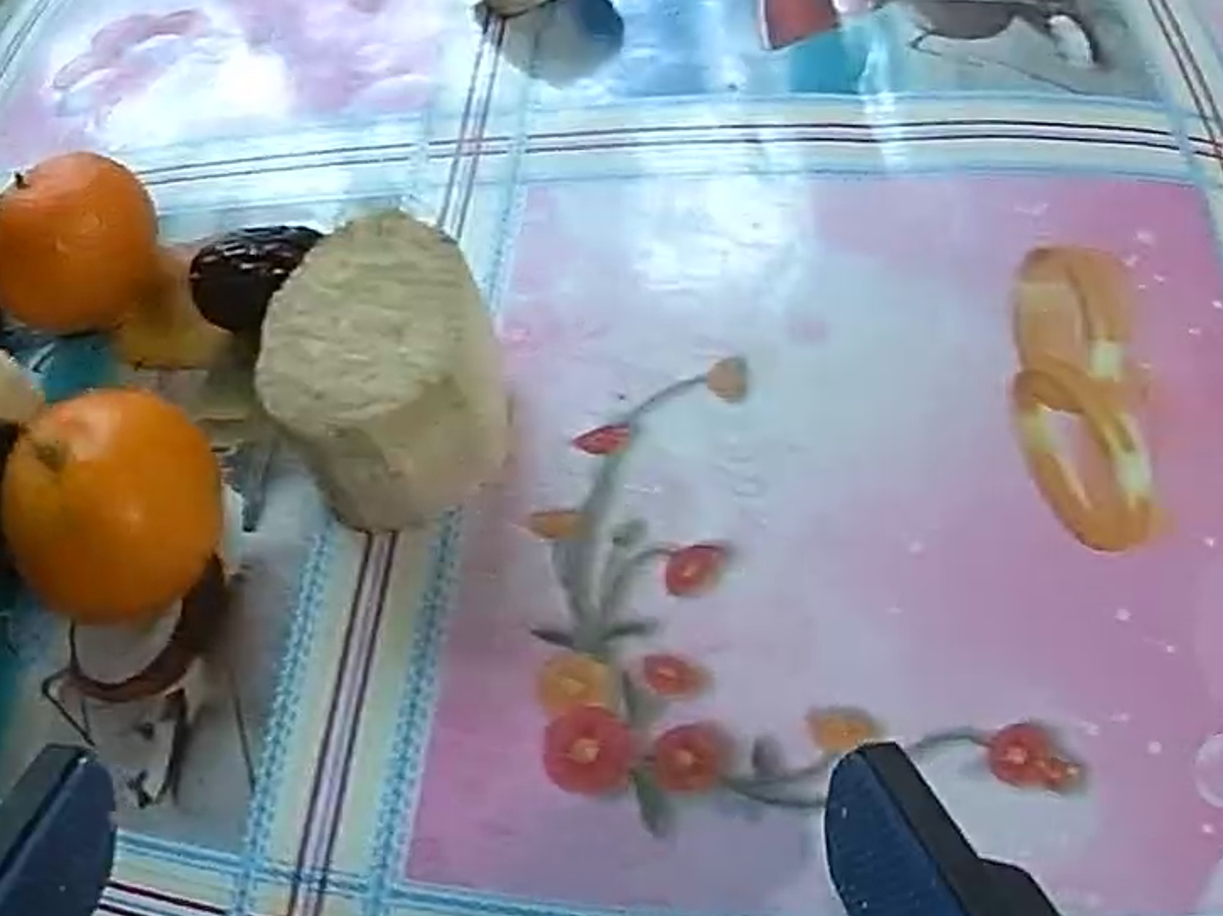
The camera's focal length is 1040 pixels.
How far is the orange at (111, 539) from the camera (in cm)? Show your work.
Real span ≈ 3.4 cm
Edges: (111, 390), (111, 621)
Span in the image = 621 - 390 = 231 px
Depth = focal length * real span / span in the image = 1040 * 3.4 / 231 = 15.3 cm
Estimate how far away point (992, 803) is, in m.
0.115
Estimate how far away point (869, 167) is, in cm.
16.7
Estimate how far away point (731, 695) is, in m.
0.133
